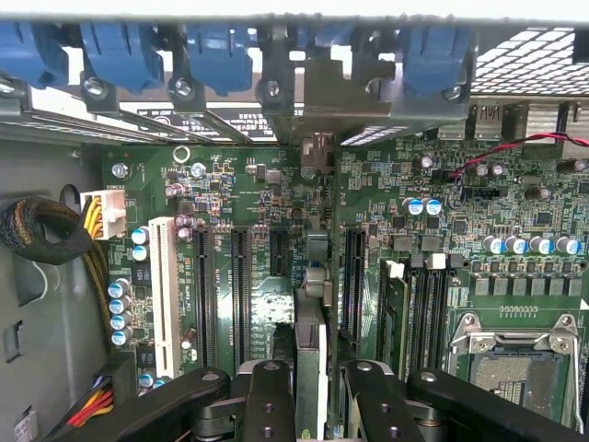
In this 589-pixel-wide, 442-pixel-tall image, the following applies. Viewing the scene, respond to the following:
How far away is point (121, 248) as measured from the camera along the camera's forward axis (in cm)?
19.8

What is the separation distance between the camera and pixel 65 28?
75 millimetres

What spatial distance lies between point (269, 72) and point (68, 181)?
140mm

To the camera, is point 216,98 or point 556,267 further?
point 556,267

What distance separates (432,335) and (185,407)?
0.518 feet

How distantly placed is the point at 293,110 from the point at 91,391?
176mm

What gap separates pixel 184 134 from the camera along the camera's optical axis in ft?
0.504

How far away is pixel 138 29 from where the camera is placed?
0.067 meters

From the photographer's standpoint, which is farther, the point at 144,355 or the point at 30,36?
the point at 144,355

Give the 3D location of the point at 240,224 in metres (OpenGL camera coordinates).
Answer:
(-0.029, 0.001, -0.197)

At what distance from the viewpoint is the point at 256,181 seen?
0.634 feet

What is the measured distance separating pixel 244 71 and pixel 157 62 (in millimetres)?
18

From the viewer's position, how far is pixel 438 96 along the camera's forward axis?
0.270 feet

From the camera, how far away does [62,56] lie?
0.075 meters

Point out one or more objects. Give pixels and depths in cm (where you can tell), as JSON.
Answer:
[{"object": "gpu", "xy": [310, 318]}, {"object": "blue clips", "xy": [221, 55], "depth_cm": 6.9}, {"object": "green motherboard", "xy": [515, 211], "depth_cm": 19.6}]

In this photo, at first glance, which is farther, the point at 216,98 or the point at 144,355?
the point at 144,355

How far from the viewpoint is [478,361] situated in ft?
0.678

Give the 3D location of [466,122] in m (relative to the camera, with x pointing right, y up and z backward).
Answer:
(0.084, 0.050, -0.175)
